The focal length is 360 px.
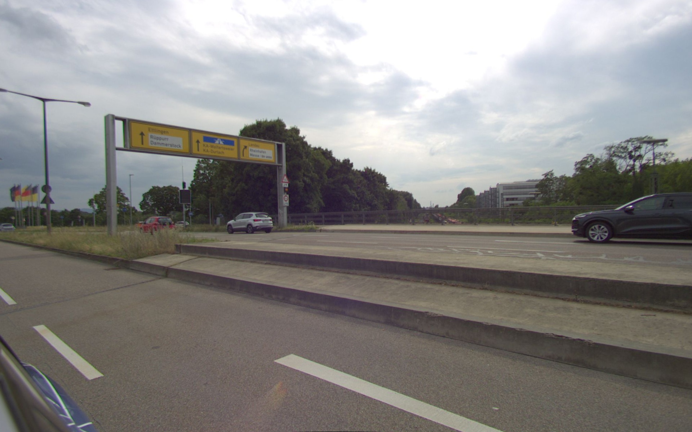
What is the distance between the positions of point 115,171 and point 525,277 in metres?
21.7

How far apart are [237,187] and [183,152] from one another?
18711 millimetres

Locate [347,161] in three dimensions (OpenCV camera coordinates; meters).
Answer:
(1.17, -8.19, 56.37)

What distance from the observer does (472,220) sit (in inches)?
899

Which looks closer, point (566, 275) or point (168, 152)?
point (566, 275)

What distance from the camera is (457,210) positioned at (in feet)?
76.4

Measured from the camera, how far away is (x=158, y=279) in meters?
9.93

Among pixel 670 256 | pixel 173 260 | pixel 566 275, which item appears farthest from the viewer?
pixel 173 260

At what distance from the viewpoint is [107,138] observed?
19.8m

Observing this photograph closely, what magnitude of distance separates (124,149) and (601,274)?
23.0m

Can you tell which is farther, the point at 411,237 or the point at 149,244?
the point at 411,237

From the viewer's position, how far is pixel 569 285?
4.81 m

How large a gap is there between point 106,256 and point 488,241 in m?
15.3

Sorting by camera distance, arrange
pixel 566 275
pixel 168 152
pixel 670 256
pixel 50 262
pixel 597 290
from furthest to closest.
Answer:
pixel 168 152, pixel 50 262, pixel 670 256, pixel 566 275, pixel 597 290

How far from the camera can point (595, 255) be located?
9.22 metres

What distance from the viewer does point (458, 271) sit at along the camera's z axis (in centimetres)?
583

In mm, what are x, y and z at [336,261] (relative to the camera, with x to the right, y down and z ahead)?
(-90, 950, 7543)

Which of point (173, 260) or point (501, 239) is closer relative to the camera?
point (173, 260)

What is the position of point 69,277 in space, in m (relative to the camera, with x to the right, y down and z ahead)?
(-8.36, 1.87, 11.09)

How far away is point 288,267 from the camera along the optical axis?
8542 mm

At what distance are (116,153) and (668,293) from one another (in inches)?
920

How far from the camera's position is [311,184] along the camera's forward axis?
43993 millimetres

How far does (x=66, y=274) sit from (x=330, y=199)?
140 ft
